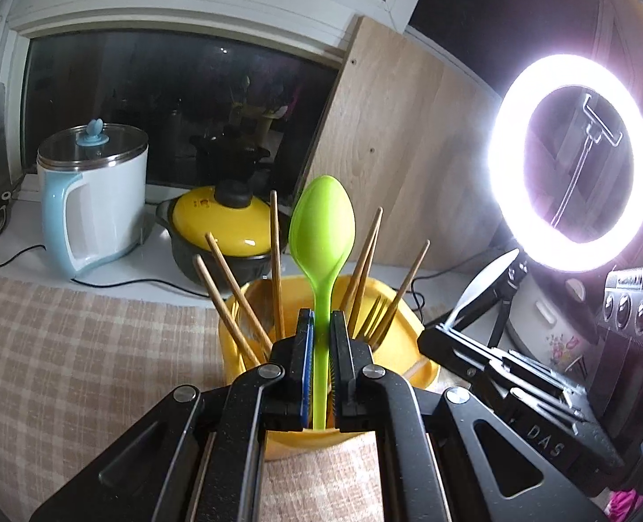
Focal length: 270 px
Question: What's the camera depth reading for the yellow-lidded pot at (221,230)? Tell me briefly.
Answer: From the lens, the yellow-lidded pot at (221,230) is about 0.296 m away.

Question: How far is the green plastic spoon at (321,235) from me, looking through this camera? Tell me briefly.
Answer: Measured from the camera, the green plastic spoon at (321,235) is 0.134 m away.

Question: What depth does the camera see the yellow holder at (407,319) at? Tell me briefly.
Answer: The estimated depth of the yellow holder at (407,319) from the camera is 0.213 m.

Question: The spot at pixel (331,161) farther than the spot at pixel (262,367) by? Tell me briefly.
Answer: Depth-wise, the spot at pixel (331,161) exceeds the spot at pixel (262,367) by 0.320 m.

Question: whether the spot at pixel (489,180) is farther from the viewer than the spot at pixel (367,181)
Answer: Yep

